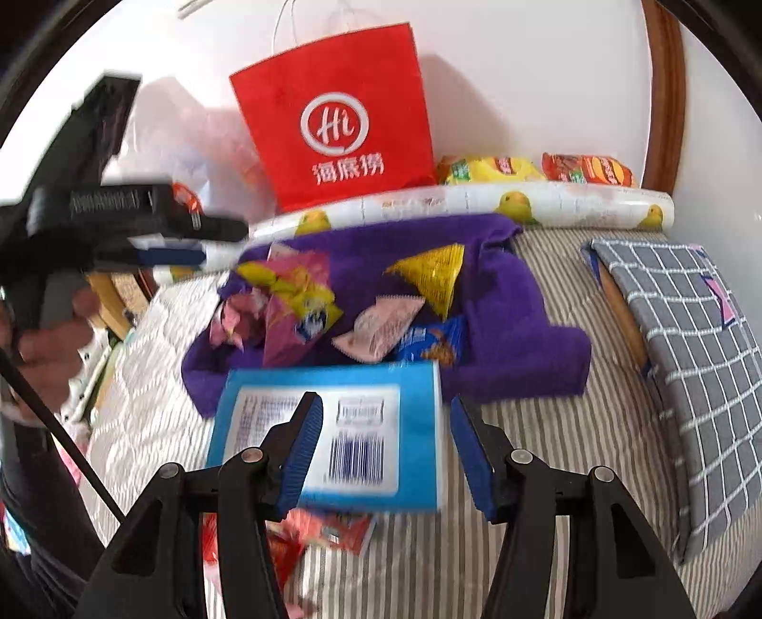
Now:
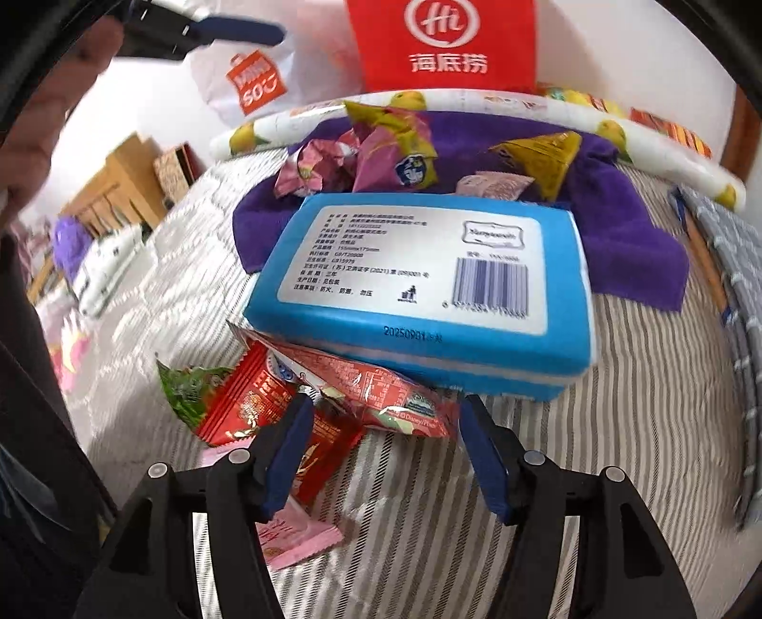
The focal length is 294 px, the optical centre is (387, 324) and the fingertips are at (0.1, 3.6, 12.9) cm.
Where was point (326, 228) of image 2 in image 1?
[244, 411]
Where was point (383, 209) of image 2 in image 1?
[281, 390]
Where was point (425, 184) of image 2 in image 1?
[328, 327]
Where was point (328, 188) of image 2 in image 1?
[248, 348]
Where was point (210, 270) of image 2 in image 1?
[174, 412]
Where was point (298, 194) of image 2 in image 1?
[229, 342]
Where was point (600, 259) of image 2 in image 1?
[487, 377]
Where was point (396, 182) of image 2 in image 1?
[298, 343]
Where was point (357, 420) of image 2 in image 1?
[296, 541]
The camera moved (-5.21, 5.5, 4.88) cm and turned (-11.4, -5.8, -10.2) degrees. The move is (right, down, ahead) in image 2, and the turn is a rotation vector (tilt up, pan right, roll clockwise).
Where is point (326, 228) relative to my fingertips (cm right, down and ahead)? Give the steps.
Same point in image 1: (244, 411)
Lens distortion: too large to triangulate
Estimated depth ~ 14.2 cm
Right of the camera ~ -3.1 cm
Down from the camera ~ -4.9 cm
Offset = (right, down, depth) - fingertips = (-3.1, -4.9, 14.2) - (0.1, 3.6, 12.9) = (-3.2, -8.5, 1.3) cm
Between the fingers? no
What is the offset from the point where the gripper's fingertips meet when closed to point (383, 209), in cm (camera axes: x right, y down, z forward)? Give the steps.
Same point in image 1: (281, 390)
Lens distortion: too large to triangulate
Estimated depth ~ 14.2 cm
Right of the camera ~ -0.2 cm
Down from the camera ~ -5.9 cm
Offset = (right, down, depth) - fingertips = (-0.2, -5.9, 14.2) - (0.1, 3.6, 12.9) = (-0.3, -9.5, 1.3) cm
Between the fingers? no
